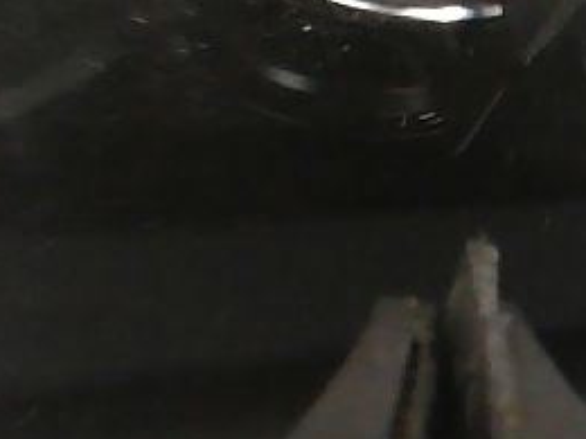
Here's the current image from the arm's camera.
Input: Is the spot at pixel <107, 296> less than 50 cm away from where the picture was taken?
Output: yes
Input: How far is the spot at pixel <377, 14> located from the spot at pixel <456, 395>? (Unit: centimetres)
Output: 21.4 cm
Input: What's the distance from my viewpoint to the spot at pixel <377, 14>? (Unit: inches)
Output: 12.3 in
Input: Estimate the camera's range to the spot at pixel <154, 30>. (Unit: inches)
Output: 12.1 in
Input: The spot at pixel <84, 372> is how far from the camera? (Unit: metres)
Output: 0.274 m
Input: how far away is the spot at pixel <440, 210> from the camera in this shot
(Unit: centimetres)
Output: 29.5 cm
